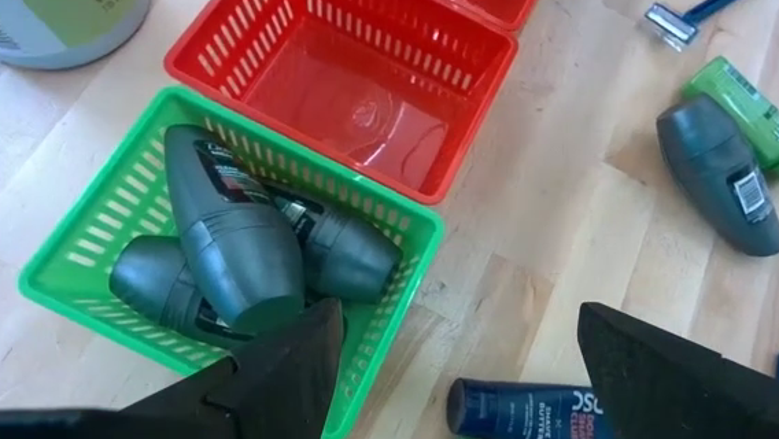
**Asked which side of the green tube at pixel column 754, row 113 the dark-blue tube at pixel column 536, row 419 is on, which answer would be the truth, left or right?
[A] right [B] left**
[B] left

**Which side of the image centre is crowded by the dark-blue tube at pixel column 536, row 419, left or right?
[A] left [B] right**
[B] right

